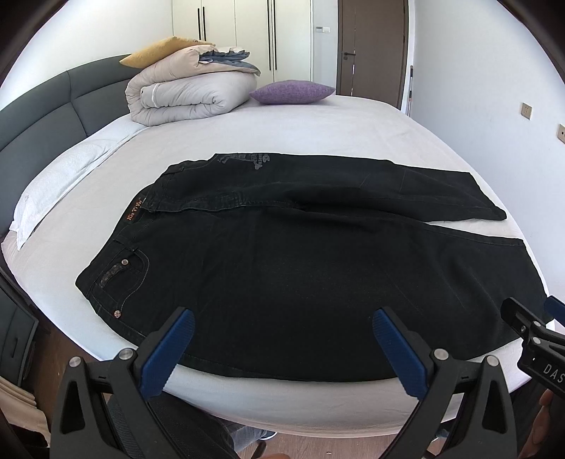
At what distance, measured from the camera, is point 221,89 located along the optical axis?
0.754 meters

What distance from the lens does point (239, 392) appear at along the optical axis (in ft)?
0.460

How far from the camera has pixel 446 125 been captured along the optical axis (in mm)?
1482

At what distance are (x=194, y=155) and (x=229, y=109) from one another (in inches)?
22.83

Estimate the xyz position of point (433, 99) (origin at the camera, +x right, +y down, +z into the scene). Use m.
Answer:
(1.677, -1.605, 1.567)

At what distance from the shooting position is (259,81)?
1.933 m

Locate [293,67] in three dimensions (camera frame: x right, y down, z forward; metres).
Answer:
(0.120, -1.901, 1.770)

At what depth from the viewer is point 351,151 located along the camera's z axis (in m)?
0.402

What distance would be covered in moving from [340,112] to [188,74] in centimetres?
71.7

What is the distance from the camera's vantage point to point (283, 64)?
1.760 meters

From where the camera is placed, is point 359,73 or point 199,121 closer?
point 199,121

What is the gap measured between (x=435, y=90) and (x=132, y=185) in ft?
9.055

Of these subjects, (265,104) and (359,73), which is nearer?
(265,104)

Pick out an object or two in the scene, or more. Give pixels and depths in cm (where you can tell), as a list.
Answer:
- rolled duvet [184, 95]: 75.9 cm
- purple pillow [291, 92]: 86.2 cm
- grey headboard [46, 117]

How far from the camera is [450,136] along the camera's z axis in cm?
147.5

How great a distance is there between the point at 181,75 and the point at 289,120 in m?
0.639

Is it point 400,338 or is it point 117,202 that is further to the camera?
point 117,202

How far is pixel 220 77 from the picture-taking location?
0.769 m
